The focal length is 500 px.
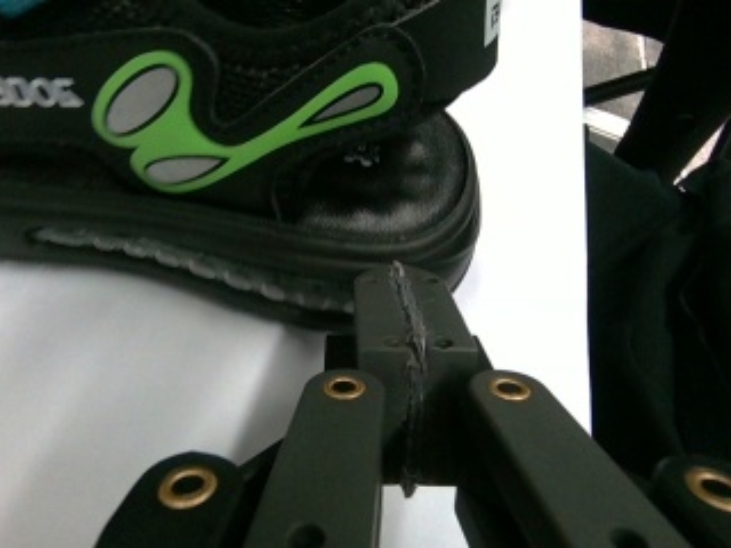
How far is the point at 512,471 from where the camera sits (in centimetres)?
5.8

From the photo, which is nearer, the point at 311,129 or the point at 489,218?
the point at 311,129

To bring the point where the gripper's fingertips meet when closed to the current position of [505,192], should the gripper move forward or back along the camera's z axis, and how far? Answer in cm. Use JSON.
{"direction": "forward", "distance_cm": 6.3}

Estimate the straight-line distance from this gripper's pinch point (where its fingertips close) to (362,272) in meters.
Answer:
0.011

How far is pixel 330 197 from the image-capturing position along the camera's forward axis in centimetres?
12.8

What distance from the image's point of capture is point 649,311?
242 mm

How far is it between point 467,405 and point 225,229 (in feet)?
0.246

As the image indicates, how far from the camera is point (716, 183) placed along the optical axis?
298 millimetres

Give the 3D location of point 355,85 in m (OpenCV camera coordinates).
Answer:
(-0.002, -0.039, 0.103)

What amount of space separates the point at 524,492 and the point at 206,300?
99 millimetres

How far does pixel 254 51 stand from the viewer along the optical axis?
0.321 feet

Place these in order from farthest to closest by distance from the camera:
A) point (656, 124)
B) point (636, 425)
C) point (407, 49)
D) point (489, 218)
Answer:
point (656, 124)
point (636, 425)
point (489, 218)
point (407, 49)

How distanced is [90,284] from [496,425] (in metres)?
0.109

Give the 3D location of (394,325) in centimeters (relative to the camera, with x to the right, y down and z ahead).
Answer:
(0.5, 0.9, 8.6)

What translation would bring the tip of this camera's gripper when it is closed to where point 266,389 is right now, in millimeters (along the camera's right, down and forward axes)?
(-32, 22, 11)

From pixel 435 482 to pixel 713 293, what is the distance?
0.219 metres

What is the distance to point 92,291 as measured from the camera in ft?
0.410

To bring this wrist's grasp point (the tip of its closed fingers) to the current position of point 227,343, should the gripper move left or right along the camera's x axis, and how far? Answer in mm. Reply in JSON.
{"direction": "left", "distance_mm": 42}

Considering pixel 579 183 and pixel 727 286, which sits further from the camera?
pixel 727 286

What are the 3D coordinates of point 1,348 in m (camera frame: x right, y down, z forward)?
(-0.085, 0.017, 0.113)

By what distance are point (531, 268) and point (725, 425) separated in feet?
0.378

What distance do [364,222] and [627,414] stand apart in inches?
6.20

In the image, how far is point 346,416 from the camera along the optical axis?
0.215 feet

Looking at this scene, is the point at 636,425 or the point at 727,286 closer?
the point at 636,425

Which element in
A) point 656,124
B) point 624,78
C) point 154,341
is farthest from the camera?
point 624,78

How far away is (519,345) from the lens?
145 millimetres

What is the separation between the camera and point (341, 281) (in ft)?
0.408
